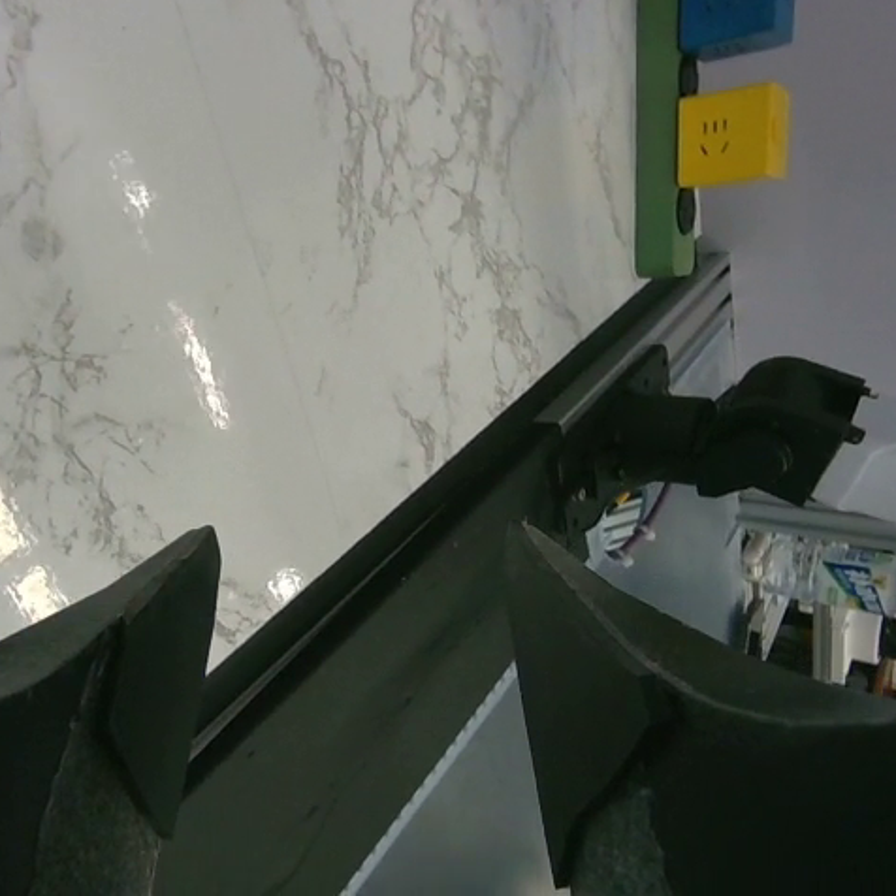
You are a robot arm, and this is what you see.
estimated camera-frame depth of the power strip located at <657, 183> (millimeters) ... 536
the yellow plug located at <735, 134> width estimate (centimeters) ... 7.4
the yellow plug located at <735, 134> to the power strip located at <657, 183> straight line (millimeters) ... 58
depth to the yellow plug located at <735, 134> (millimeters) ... 496
